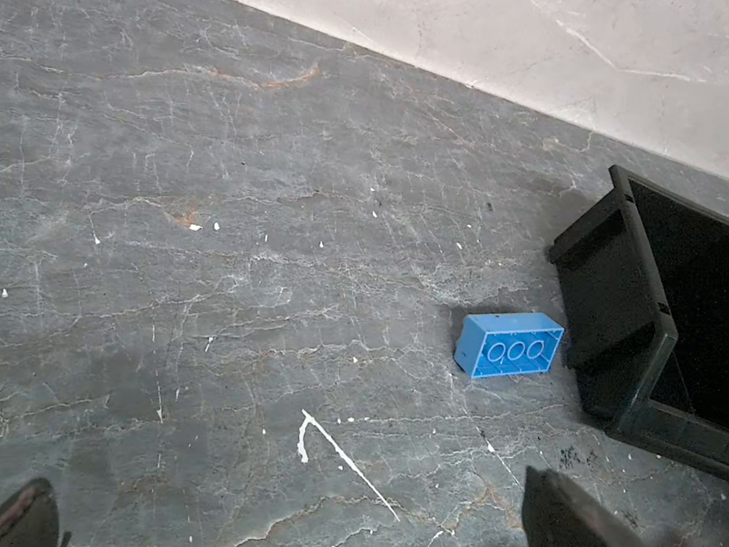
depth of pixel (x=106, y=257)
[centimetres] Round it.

26 cm

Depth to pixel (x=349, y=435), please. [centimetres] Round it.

27 cm

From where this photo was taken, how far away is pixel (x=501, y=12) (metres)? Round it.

0.51 m

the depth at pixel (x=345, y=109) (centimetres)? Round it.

42 cm

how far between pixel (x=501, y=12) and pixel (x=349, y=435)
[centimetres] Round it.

44 cm

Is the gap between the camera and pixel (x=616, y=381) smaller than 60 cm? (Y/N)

Y

